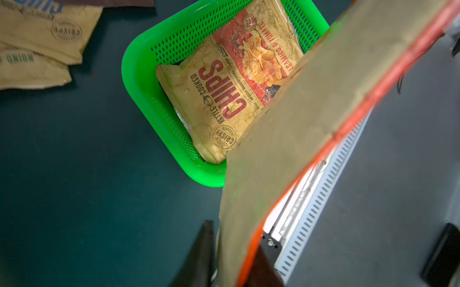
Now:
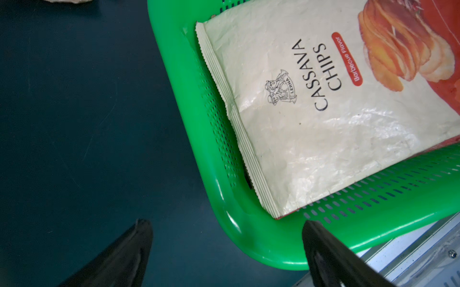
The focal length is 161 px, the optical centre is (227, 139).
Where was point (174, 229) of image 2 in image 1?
[168, 203]
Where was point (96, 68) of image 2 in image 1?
[86, 121]
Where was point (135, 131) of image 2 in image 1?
[125, 152]
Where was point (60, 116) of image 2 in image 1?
[69, 159]
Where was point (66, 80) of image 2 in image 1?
[66, 135]
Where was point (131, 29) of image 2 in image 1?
[103, 90]
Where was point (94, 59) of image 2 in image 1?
[83, 116]
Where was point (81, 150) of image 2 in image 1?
[90, 177]
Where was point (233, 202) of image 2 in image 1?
[190, 161]
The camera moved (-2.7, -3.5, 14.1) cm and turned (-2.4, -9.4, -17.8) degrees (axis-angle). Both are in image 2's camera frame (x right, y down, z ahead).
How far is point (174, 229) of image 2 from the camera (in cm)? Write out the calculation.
Match in image 1: (168, 203)
Lens distortion: small, but non-square pixels can throw off triangulation
Depth by eye ≈ 20.8 cm
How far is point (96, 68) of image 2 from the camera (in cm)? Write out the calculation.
Match in image 1: (86, 121)
Lens distortion: small, but non-square pixels can throw off triangulation
Depth by eye ≈ 20.9 cm
